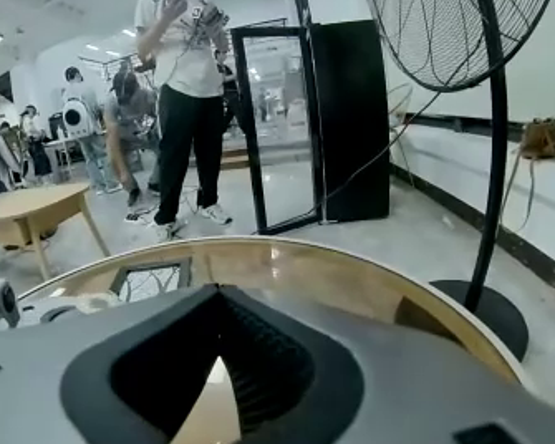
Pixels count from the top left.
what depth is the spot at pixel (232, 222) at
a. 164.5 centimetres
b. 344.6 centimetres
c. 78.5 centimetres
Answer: a
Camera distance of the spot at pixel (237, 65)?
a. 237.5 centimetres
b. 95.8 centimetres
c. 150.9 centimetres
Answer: b
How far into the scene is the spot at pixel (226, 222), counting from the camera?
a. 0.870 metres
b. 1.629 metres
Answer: b
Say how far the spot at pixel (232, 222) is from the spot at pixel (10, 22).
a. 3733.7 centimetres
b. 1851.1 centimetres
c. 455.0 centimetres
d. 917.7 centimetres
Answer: c
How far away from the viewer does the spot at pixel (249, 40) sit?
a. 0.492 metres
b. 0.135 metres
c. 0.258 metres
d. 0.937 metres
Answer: d
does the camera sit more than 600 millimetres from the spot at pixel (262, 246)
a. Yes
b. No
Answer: b
